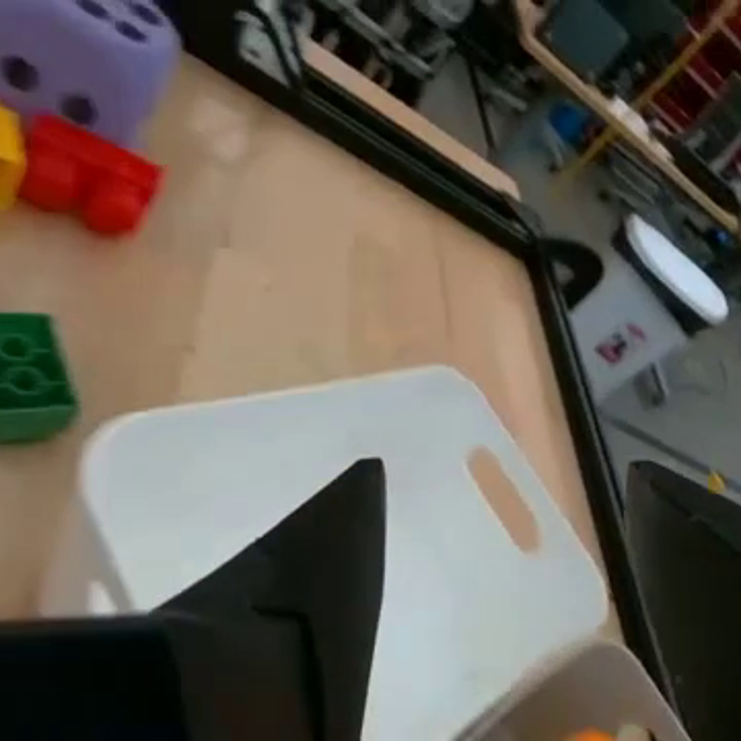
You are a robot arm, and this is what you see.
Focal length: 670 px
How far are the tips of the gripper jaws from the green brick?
21.9 cm.
